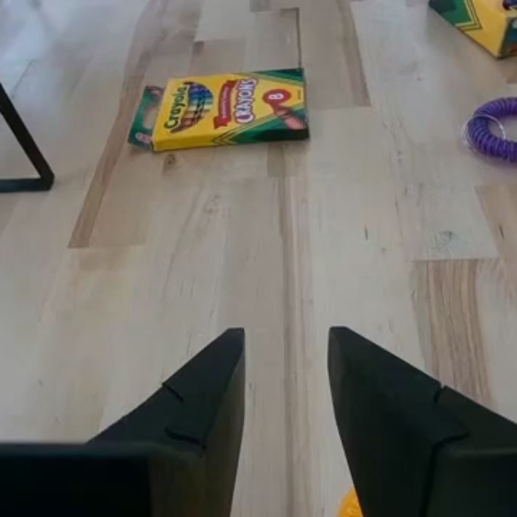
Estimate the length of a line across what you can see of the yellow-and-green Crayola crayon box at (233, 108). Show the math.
True size ≈ 11.4 cm
Endpoints: (135, 117), (305, 103)
Size in the image = √((305 − 135)² + (117 − 103)²) = 171 px
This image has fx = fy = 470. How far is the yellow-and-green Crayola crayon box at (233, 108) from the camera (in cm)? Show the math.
Depth = focal length × true size ÷ size in the image = 470 × 11.4 ÷ 171 = 31.3 cm
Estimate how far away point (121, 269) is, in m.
0.240
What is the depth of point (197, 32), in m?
0.395
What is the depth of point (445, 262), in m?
0.218
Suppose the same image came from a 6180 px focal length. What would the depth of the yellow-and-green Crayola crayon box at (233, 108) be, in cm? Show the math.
Depth = focal length × true size ÷ size in the image = 6180 × 11.4 ÷ 171 = 412.0 cm
